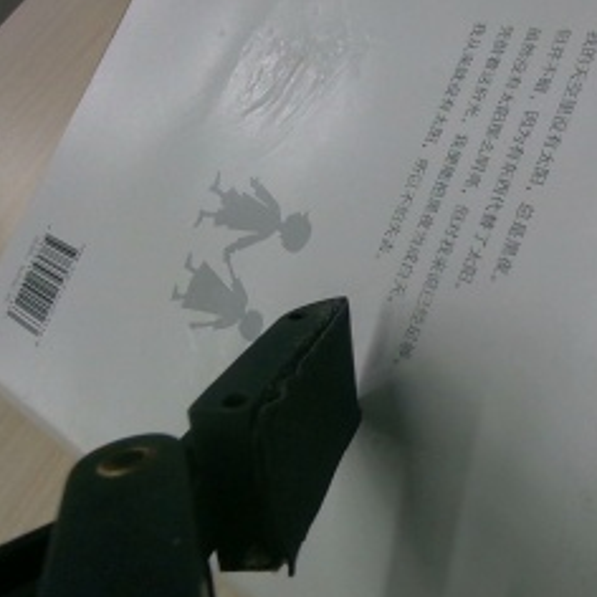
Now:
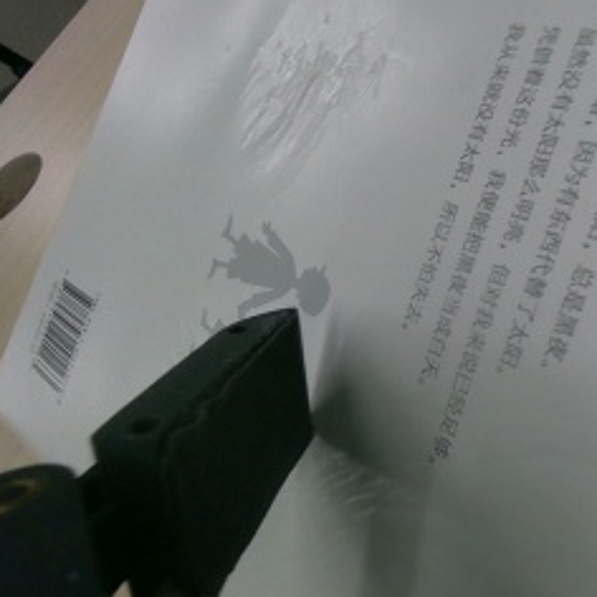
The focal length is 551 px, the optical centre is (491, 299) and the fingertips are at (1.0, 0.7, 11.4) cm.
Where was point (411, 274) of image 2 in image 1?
[385, 215]
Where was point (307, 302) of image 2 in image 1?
[289, 241]
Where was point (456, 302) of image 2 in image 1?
[423, 235]
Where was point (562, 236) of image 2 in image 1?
[510, 182]
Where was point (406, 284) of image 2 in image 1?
[381, 223]
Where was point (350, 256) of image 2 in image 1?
[332, 203]
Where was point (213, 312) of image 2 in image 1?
[198, 255]
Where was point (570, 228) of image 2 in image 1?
[516, 176]
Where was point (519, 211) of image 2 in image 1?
[478, 164]
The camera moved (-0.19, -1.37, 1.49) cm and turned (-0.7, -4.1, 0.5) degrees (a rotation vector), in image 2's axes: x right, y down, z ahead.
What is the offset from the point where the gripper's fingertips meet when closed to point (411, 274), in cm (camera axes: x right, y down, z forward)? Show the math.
Match in image 1: (385, 215)
Lens distortion: small
With the camera's turn undone = (385, 215) rotated by (0.7, 4.1, -0.5) degrees = (424, 210)
Shift in y = 210 - 274 = -64 px
Pixels from centre = 210 - 299 = -89 px
Depth = (focal length × move down - pixels from centre × move ahead) / shift = (551 × (-1.37) - (-89) × 1.49) / (-64) = (-754.87 - (-132.61)) / (-64) = -622.26 / (-64) = 9.7 cm
Right of the camera = (x - centre x) × depth / focal length = (411 - 491) × 9.7 / 551 = -1.4 cm
Down from the camera = (y - centre y) × depth / focal length = (274 - 299) × 9.7 / 551 = -0.4 cm
Offset = (right, down, depth) - fingertips = (-1.4, -0.4, 9.7) - (1.0, 0.7, 11.4) = (-2.4, -1.1, -1.7) cm
Between the fingers? maybe
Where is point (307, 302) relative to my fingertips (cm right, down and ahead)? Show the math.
Match in image 1: (289, 241)
Lens distortion: small
With the camera's turn undone = (289, 241) rotated by (0.7, 4.1, -0.5) degrees = (332, 237)
Shift in y = 237 - 302 = -65 px
Pixels from centre = 237 - 299 = -62 px
Depth = (focal length × move down - pixels from centre × move ahead) / shift = (551 × (-1.37) - (-62) × 1.49) / (-65) = (-754.87 - (-92.38)) / (-65) = -662.49 / (-65) = 10.2 cm
Right of the camera = (x - centre x) × depth / focal length = (307 - 491) × 10.2 / 551 = -3.4 cm
Down from the camera = (y - centre y) × depth / focal length = (302 - 299) × 10.2 / 551 = 0.1 cm
Offset = (right, down, depth) - fingertips = (-3.4, 0.1, 10.2) - (1.0, 0.7, 11.4) = (-4.4, -0.6, -1.2) cm
Between the fingers? maybe
